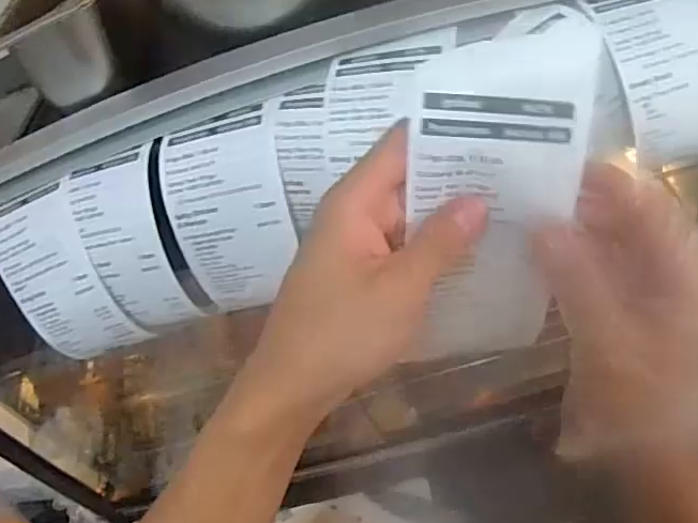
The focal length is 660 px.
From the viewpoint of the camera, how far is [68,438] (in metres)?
0.783

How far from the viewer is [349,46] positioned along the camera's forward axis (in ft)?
1.318

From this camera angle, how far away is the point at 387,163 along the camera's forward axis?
0.285 meters

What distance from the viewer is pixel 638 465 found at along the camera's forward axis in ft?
0.955

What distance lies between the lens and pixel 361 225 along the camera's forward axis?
0.921ft

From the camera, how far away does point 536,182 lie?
283 millimetres

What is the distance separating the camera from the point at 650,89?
0.363 meters
